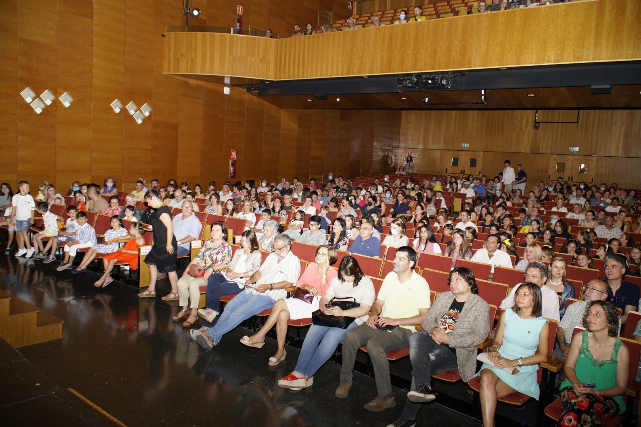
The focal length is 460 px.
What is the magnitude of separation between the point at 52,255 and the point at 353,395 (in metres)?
5.97

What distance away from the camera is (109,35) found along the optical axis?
477 inches

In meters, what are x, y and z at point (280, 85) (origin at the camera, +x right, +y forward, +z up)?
(-1.24, 14.28, 3.98)

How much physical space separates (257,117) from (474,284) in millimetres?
13662

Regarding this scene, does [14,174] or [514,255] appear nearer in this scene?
[514,255]

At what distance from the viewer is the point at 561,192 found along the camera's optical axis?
43.1 feet

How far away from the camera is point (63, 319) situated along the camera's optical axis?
5.18m

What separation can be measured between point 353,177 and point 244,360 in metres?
16.8

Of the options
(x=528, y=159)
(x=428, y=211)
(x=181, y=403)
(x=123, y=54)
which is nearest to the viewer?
(x=181, y=403)

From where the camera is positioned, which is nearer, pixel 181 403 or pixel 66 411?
pixel 66 411

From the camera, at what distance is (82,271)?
7000mm

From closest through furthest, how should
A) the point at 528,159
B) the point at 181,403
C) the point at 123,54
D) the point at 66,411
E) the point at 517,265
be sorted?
the point at 66,411, the point at 181,403, the point at 517,265, the point at 123,54, the point at 528,159

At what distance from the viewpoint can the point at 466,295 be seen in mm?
3725

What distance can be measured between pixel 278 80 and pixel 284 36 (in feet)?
4.17

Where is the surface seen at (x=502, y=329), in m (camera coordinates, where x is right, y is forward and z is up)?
(1.42, 3.58, -0.91)

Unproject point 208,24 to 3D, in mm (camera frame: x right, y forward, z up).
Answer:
(-3465, 14203, 5841)

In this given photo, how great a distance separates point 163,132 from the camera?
1369cm

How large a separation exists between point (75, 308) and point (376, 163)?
17778 mm

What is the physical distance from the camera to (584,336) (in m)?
3.29

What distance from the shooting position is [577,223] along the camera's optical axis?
967 centimetres

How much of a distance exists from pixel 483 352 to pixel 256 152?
13809 millimetres

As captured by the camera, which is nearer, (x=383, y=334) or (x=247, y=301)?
(x=383, y=334)

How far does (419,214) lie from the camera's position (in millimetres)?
8055
